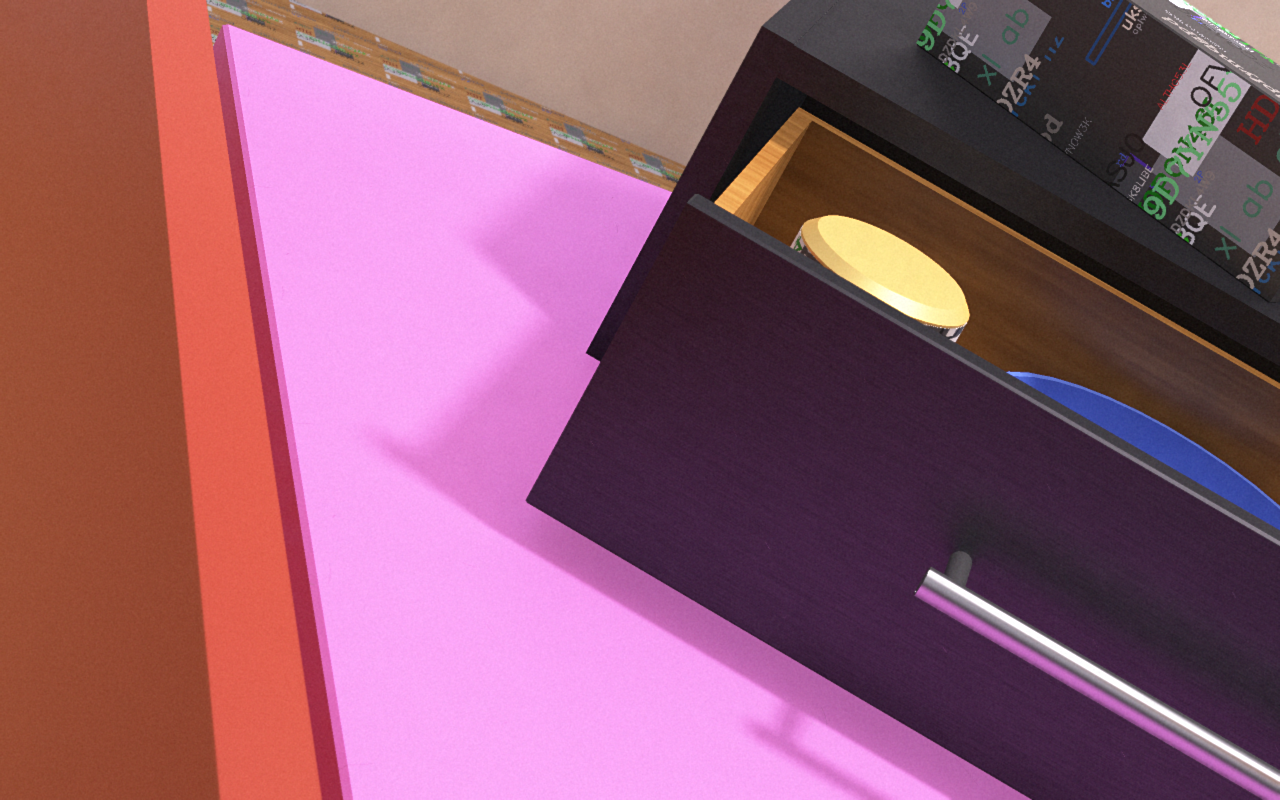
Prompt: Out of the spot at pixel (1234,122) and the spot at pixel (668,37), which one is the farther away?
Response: the spot at pixel (668,37)

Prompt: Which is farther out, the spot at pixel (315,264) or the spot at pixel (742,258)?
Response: the spot at pixel (315,264)

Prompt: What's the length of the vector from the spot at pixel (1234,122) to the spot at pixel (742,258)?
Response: 0.272 m

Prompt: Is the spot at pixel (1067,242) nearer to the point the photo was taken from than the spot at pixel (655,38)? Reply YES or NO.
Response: YES

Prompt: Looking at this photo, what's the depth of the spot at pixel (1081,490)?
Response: 0.806 m

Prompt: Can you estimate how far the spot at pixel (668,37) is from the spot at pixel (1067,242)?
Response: 3.289 m

